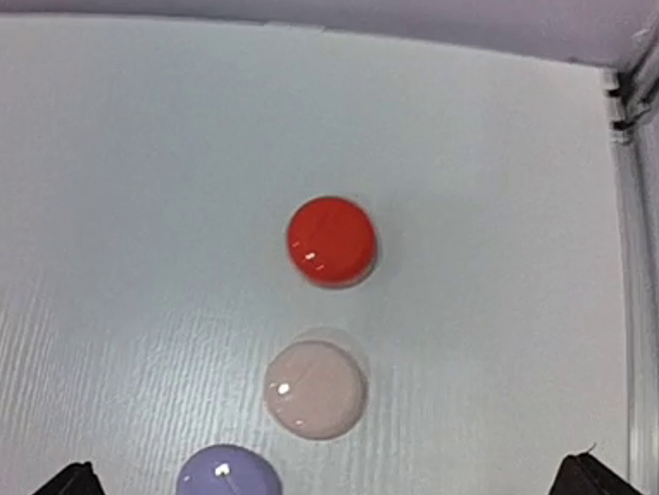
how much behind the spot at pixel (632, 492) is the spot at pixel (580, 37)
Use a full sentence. The distance from the camera to the spot at pixel (580, 37) exceeds that to the spot at pixel (632, 492) by 30.3 cm.
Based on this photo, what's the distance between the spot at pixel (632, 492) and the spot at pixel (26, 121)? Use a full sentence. The 3D distance between the spot at pixel (632, 492) and the spot at pixel (26, 121) comes to 41.1 cm.
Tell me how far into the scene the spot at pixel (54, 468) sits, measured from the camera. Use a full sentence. From where the picture was taken, the spot at pixel (54, 468) is about 28.5 cm away.
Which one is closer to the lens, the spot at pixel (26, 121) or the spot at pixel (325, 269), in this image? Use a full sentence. Depth-wise, of the spot at pixel (26, 121) and the spot at pixel (325, 269), the nearer is the spot at pixel (325, 269).
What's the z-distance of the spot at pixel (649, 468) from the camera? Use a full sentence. From the viewpoint of this photo, the spot at pixel (649, 468) is 29.0 cm away.
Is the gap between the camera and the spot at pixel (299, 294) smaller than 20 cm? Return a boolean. false
